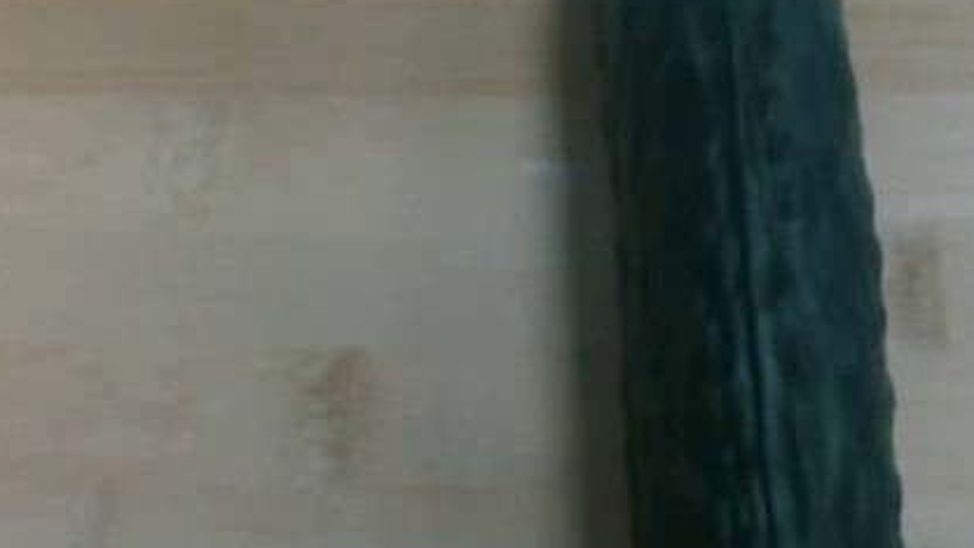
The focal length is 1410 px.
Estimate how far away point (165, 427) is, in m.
0.23
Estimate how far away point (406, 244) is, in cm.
23.9
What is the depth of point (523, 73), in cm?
24.7
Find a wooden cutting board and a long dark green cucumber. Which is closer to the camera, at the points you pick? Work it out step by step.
Wooden cutting board: at (190, 326), depth ~ 23.7 cm
Long dark green cucumber: at (752, 303), depth ~ 18.5 cm
Compare the depths: 18.5 < 23.7
Answer: long dark green cucumber
